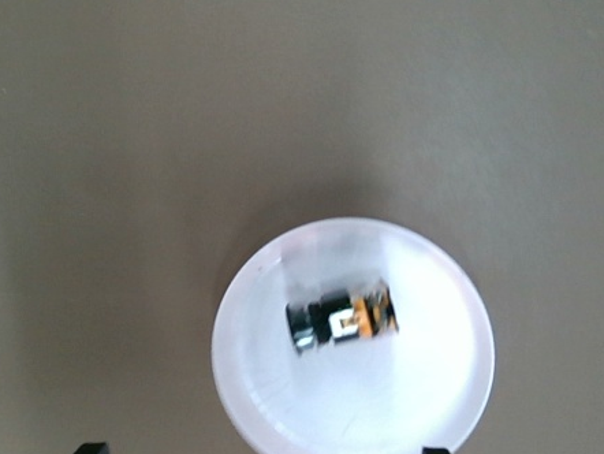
> how far away is the orange switch located at (340, 319) from the pink plate located at (275, 402)
I need it in cm.
9.2 cm
> how far away is the spot at pixel (514, 368) from the spot at pixel (569, 298)
I need it in cm.
5.7 cm
> how far away is the spot at pixel (55, 211) from the spot at pixel (79, 90)
I need it in cm.
8.6 cm
> how far away is the spot at pixel (536, 73) from the spot at pixel (577, 285)
I need it in cm.
13.4 cm
> Does the orange switch located at (340, 319) sit beyond the 46 cm mark from the camera?
no
